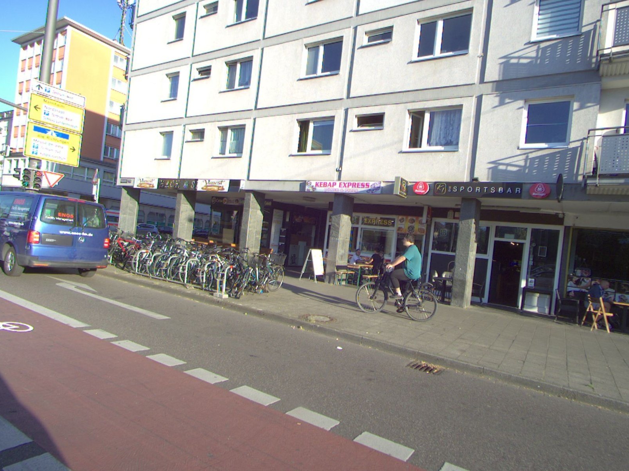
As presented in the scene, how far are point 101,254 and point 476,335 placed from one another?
905 centimetres

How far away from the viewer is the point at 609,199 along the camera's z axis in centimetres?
920

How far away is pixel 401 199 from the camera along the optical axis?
43.7ft

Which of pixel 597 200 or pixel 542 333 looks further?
pixel 597 200

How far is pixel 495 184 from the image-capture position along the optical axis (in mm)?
10540

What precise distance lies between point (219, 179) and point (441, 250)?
9770mm

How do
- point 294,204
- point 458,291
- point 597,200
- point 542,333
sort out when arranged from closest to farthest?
1. point 542,333
2. point 597,200
3. point 458,291
4. point 294,204

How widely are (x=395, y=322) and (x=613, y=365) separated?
3834 millimetres

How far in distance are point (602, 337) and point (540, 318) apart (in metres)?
1.98

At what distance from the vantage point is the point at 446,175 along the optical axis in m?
11.4

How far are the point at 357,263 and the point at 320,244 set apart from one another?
6.03m

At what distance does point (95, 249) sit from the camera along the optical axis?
9.81 meters

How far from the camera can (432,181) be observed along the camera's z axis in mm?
11671

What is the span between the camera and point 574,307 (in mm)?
10356

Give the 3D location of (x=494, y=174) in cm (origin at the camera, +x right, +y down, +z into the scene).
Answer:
(503, -165, 1069)

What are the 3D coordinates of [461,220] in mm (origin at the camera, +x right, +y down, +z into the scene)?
(4326, -420, 11240)

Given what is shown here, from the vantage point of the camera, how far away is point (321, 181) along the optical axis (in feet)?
45.5

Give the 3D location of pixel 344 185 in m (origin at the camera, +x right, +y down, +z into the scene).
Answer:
(1.05, -1.64, 13.32)

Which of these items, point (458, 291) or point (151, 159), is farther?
point (151, 159)

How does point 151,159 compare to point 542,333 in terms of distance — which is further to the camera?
point 151,159

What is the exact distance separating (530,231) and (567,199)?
110 inches

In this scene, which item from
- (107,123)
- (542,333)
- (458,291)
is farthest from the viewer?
(107,123)

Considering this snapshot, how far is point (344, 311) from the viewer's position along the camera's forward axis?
8.86m
